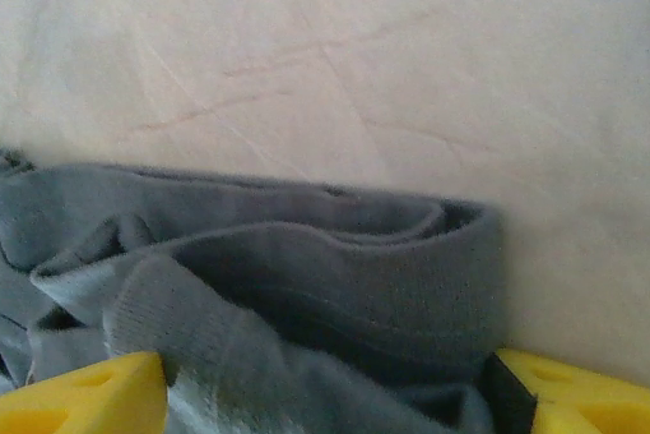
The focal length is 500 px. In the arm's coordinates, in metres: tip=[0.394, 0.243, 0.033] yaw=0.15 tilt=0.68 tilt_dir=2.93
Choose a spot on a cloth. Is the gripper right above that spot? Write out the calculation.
Cloth: at (326, 319)
Going straight down, the gripper lands at: (319, 377)
Offset right in the image ≈ -0.002 m
Offset up in the image ≈ 0.009 m
Image right, in the arm's axes = (cos(yaw), sin(yaw)) = (cos(0.15), sin(0.15)) = (0.989, 0.149)
Image up, in the arm's axes = (-sin(yaw), cos(yaw)) = (-0.149, 0.989)
Move = offset right × image right + offset up × image up = -0.002 × (0.989, 0.149) + 0.009 × (-0.149, 0.989) = (-0.003, 0.009) m
New position = tip + move = (0.394, 0.243) + (-0.003, 0.009) = (0.391, 0.252) m
Distance to move = √((-0.003)² + 0.009²) = 0.009 m
Lined up (within 0.02 m)? 0.009 < 0.02, so yes
